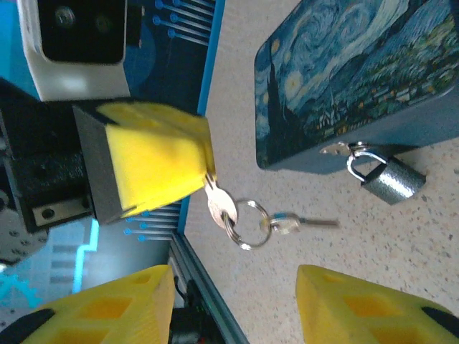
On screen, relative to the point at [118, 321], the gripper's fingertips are higher.
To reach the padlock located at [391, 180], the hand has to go right.
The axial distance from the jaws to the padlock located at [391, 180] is 107 mm.
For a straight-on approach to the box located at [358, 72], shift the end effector 75 mm to the right and 54 mm up.
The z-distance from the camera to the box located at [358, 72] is 167 mm.
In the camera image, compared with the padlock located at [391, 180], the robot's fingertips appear lower.
